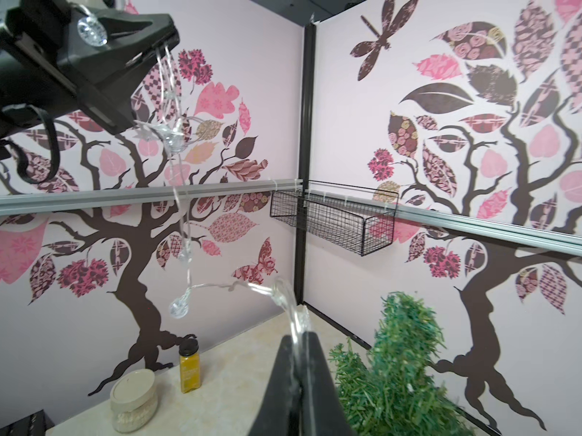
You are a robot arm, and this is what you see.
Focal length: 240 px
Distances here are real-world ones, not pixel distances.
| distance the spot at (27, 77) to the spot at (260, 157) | 61.8cm. |
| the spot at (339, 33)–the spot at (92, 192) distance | 77.7cm. |
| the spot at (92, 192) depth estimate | 53.8cm. |
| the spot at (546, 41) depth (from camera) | 42.6cm. |
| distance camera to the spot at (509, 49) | 46.4cm. |
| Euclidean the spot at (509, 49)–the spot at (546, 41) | 5.2cm. |
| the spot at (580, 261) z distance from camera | 44.0cm. |
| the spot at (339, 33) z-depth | 73.7cm. |
